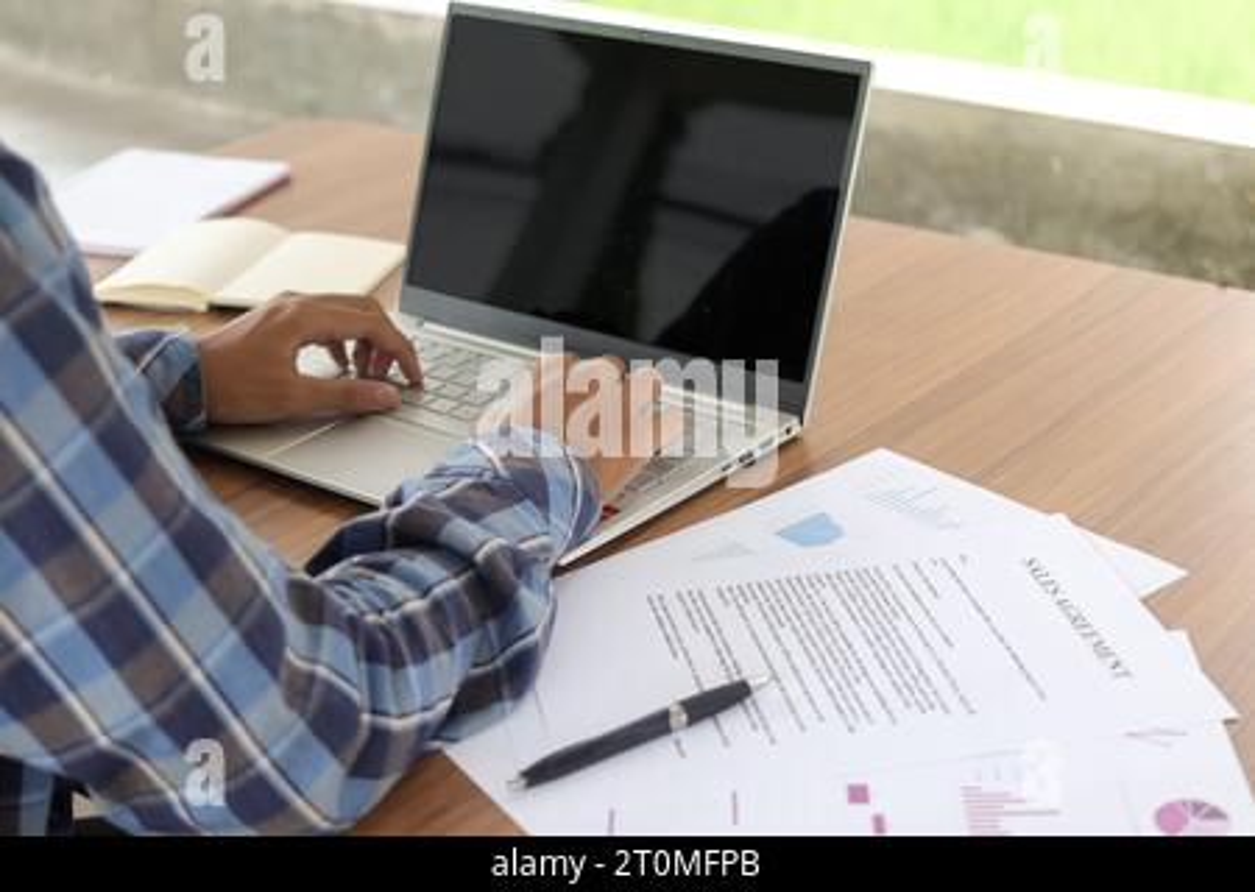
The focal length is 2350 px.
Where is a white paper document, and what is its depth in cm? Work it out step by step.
Location: (838, 673)
Edge pixels: (453, 751), (1172, 639)
Size in the image = √((1172 - 453)² + (751 - 639)²) = 728 px
Real size ≈ 31.0 cm
Depth = focal length · real size / size in the image = 2350 · 31.0 / 728 = 100.1 cm
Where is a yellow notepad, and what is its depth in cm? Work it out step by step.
Location: (246, 266)
Edge pixels: (96, 288), (402, 255)
Size in the image = √((402 - 96)² + (288 - 255)²) = 308 px
Real size ≈ 18.2 cm
Depth = focal length · real size / size in the image = 2350 · 18.2 / 308 = 138.9 cm
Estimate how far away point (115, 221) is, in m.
1.48
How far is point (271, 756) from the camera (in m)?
0.90
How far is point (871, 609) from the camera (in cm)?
103.7
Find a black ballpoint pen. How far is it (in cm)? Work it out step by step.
Location: (637, 731)
Edge pixels: (511, 784), (771, 681)
Size in the image = √((771 - 511)² + (784 - 681)²) = 280 px
Real size ≈ 11.4 cm
Depth = focal length · real size / size in the image = 2350 · 11.4 / 280 = 95.7 cm
